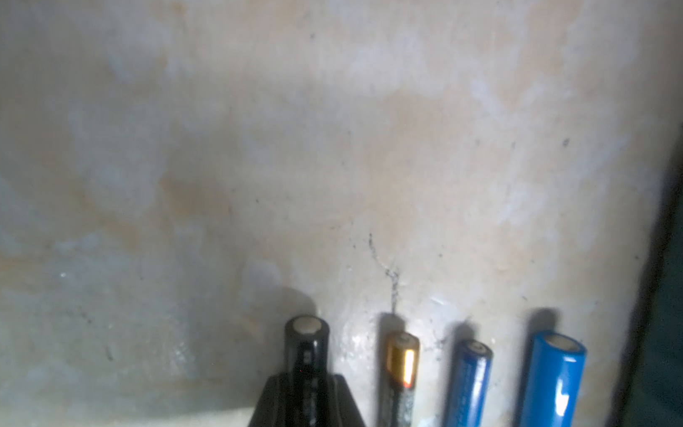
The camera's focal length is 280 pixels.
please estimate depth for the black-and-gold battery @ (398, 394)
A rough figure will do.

Approx. 9 centimeters

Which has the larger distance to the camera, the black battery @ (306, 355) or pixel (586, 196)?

Pixel (586, 196)

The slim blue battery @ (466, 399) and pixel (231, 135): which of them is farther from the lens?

The slim blue battery @ (466, 399)

